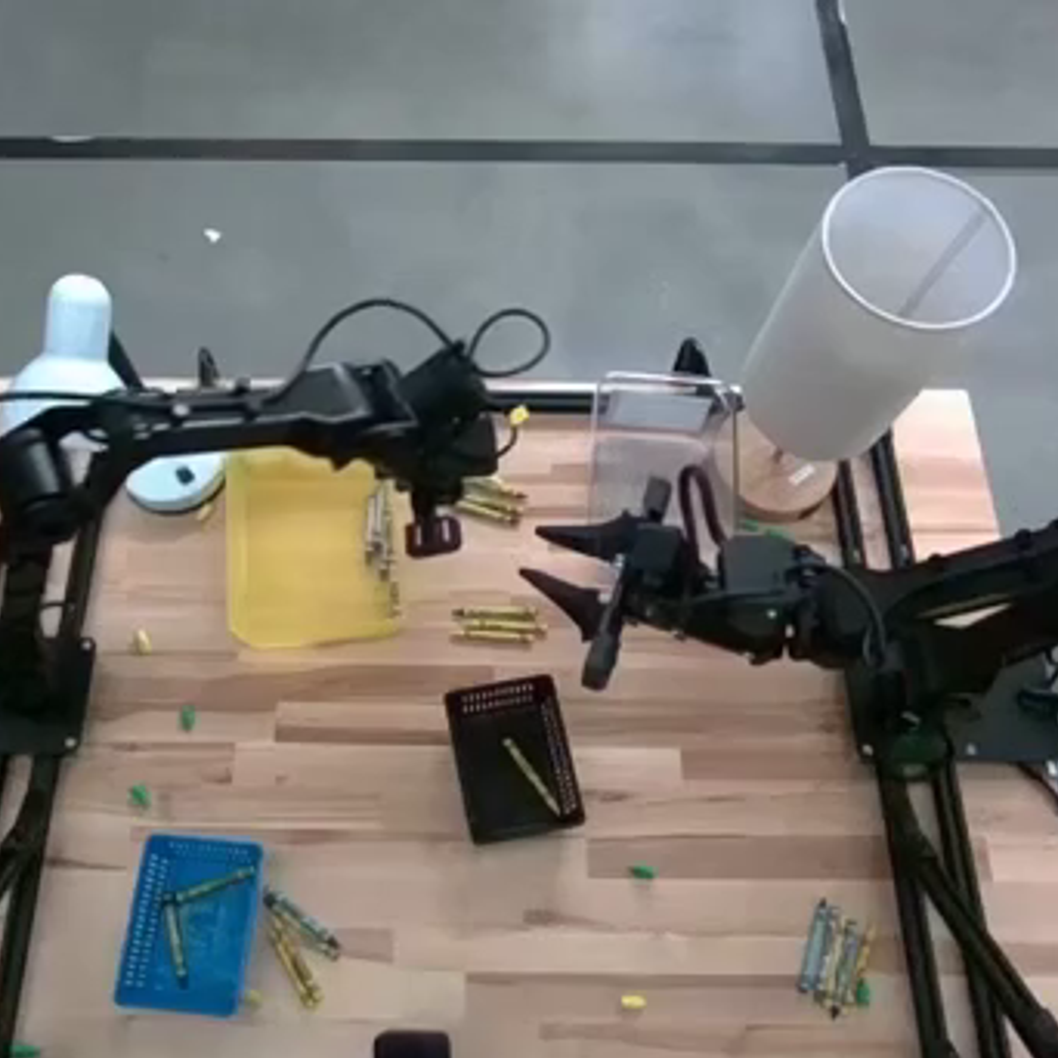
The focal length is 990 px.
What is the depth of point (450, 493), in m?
0.978
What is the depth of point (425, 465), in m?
0.927
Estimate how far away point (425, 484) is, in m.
0.966
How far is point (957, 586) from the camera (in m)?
0.727
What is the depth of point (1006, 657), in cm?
84.5
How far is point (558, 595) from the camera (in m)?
0.819
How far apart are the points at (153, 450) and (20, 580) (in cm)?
18.2
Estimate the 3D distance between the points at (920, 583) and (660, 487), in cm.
21.1
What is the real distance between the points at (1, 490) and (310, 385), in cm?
25.2
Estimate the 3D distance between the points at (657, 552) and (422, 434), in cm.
28.1
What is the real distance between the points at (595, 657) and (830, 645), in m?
0.180
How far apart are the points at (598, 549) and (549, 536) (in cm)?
4.4
